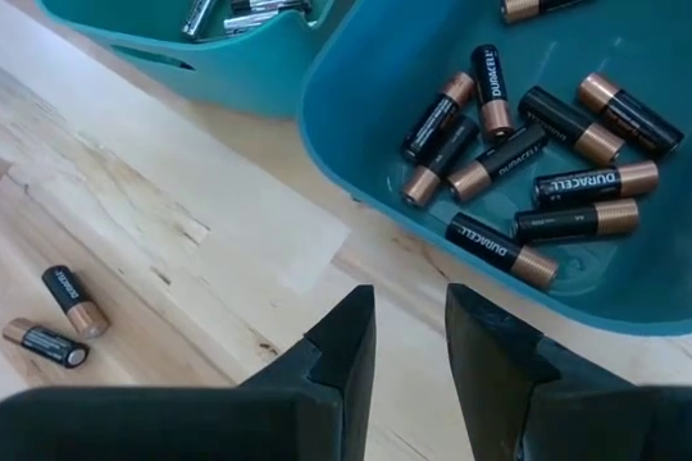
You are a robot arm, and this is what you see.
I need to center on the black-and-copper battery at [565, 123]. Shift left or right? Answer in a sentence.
The black-and-copper battery at [565, 123] is positioned to the gripper's right.
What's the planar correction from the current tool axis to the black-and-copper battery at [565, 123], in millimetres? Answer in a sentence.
The sideways and vertical offset from the gripper's axis to the black-and-copper battery at [565, 123] is 79mm right and 37mm up.
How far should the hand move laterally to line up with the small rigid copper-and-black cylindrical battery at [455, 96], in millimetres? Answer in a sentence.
The lateral offset of the small rigid copper-and-black cylindrical battery at [455, 96] from the gripper fingertips is 32mm right.
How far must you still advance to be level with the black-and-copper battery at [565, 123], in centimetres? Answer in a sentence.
Ignoring sideways offset, the black-and-copper battery at [565, 123] is ahead of the fingertips along the tool axis by 9.8cm.
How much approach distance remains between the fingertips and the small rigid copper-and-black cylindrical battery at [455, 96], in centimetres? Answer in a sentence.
Looking down the gripper's axis, the fingertips are behind the small rigid copper-and-black cylindrical battery at [455, 96] by 12.0cm.
